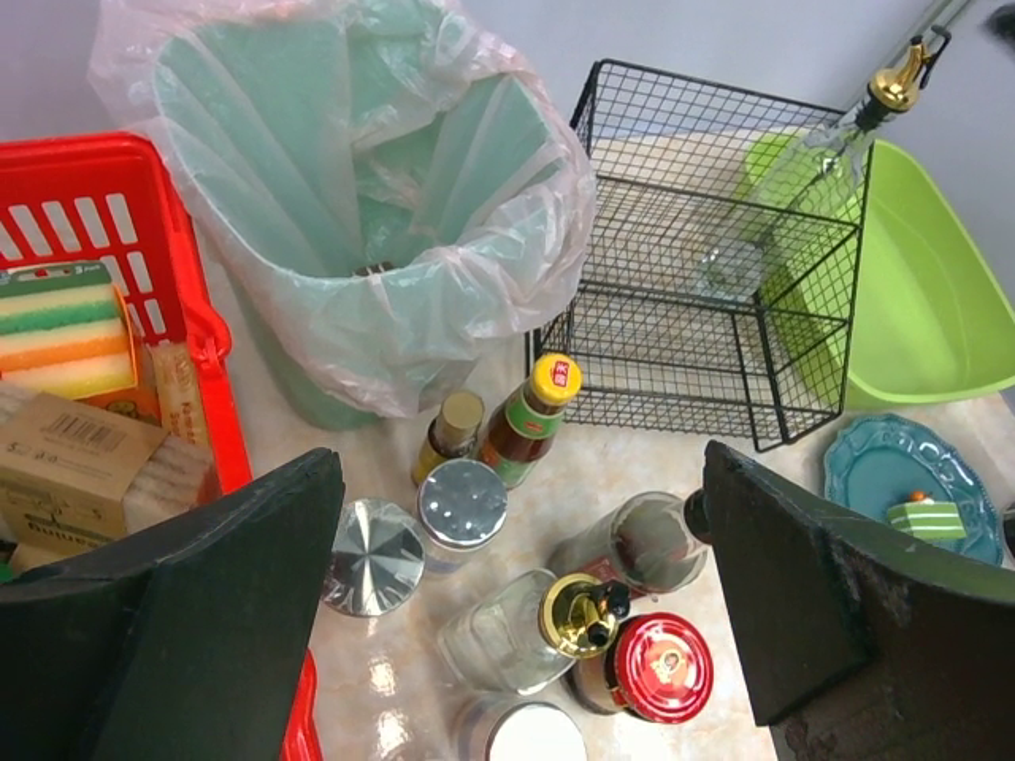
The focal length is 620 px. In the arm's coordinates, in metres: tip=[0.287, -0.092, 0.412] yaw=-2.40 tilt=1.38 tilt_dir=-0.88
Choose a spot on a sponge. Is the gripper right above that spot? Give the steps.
Sponge: at (62, 325)
Going straight down, the gripper lands at: (410, 641)
Offset right in the picture ≈ -0.244 m
Offset up in the picture ≈ 0.162 m
Picture right, in the arm's axes = (cos(yaw), sin(yaw)) = (cos(-2.40), sin(-2.40)) = (-0.737, -0.675)
Picture up, in the arm's axes = (-sin(yaw), cos(yaw)) = (0.675, -0.737)
Move = offset right * picture right + offset up * picture up = -0.244 * (-0.737, -0.675) + 0.162 * (0.675, -0.737) = (0.289, 0.045) m
Target = tip + move = (0.287, -0.092) + (0.289, 0.045) = (0.576, -0.047) m
Length of the move = sqrt(0.289^2 + 0.045^2) = 0.292 m
Lined up (within 0.02 m)? 0.292 >= 0.02, so no
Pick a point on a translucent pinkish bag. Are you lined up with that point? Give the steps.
Translucent pinkish bag: at (540, 208)
Going straight down, the gripper lands at: (410, 641)
Offset right in the picture ≈ 0.039 m
Offset up in the picture ≈ 0.207 m
Picture right, in the arm's axes = (cos(yaw), sin(yaw)) = (cos(-2.40), sin(-2.40)) = (-0.737, -0.675)
Picture up, in the arm's axes = (-sin(yaw), cos(yaw)) = (0.675, -0.737)
Move = offset right * picture right + offset up * picture up = 0.039 * (-0.737, -0.675) + 0.207 * (0.675, -0.737) = (0.111, -0.179) m
Target = tip + move = (0.287, -0.092) + (0.111, -0.179) = (0.398, -0.271) m
Length of the move = sqrt(0.111^2 + (-0.179)^2) = 0.211 m
Lined up (within 0.02 m)? 0.211 >= 0.02, so no
